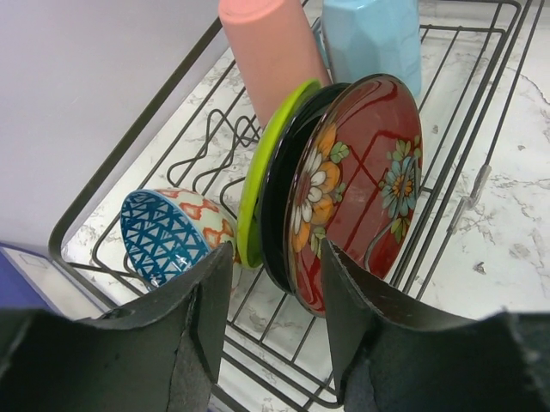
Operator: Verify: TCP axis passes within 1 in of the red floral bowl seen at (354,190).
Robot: No.
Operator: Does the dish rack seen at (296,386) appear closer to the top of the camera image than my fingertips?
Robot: No.
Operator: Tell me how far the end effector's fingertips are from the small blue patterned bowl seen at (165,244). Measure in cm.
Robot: 19.0 cm away.
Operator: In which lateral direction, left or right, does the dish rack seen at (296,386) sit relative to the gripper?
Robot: Right, I think.
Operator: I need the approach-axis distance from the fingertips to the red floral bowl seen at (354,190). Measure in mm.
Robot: 69 mm more.
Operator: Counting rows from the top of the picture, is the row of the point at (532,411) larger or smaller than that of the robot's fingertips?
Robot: The row number is larger for the point at (532,411).
